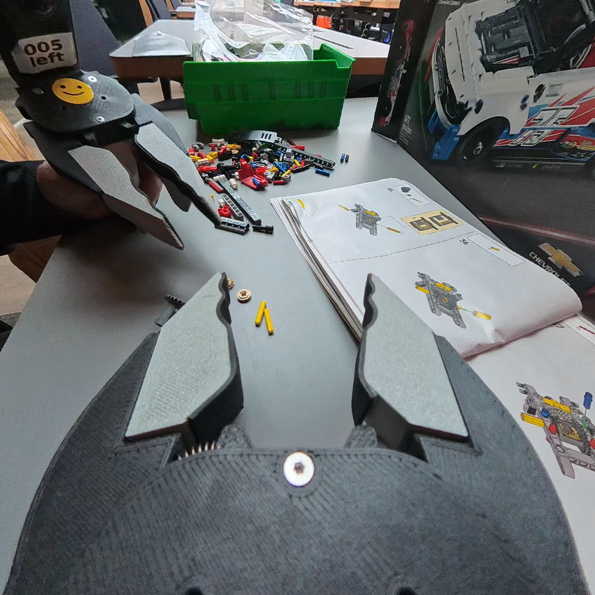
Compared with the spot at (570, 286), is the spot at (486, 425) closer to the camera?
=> Yep
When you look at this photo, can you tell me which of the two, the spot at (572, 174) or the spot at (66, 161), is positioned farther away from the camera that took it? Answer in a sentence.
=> When the spot at (572, 174) and the spot at (66, 161) are compared by camera distance, the farther is the spot at (572, 174).
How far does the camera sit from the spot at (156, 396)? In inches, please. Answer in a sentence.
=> By my estimate, the spot at (156, 396) is 2.7 in from the camera.
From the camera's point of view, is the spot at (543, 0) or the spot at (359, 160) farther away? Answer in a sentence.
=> Comparing the spot at (359, 160) with the spot at (543, 0), the object at greater depth is the spot at (359, 160).
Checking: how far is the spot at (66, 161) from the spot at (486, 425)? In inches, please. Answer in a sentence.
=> The segment joining the spot at (66, 161) and the spot at (486, 425) has a length of 10.9 in.
